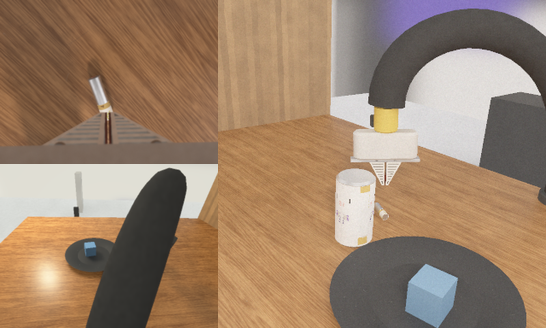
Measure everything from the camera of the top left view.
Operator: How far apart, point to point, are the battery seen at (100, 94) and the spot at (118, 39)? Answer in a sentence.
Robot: From the battery seen at (100, 94) to the spot at (118, 39) it is 6.3 cm.
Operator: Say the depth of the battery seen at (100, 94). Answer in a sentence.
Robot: The battery seen at (100, 94) sits 15.7 cm from the camera.
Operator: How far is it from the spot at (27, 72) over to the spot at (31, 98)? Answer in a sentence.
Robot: The distance of the spot at (27, 72) from the spot at (31, 98) is about 3.0 cm.
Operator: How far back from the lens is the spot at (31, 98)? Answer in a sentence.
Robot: The spot at (31, 98) has a depth from the camera of 16.8 cm.
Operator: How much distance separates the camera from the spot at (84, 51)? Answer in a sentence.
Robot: The spot at (84, 51) is at a depth of 16.1 cm.
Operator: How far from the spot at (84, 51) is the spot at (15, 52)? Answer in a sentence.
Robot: Measured point to point, the spot at (15, 52) and the spot at (84, 51) are 7.4 cm apart.
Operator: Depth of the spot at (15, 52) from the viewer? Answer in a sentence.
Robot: From the viewpoint of this photo, the spot at (15, 52) is 15.7 cm away.
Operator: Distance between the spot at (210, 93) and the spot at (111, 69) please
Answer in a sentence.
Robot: The estimated distance from the spot at (111, 69) to the spot at (210, 93) is 12.5 cm.
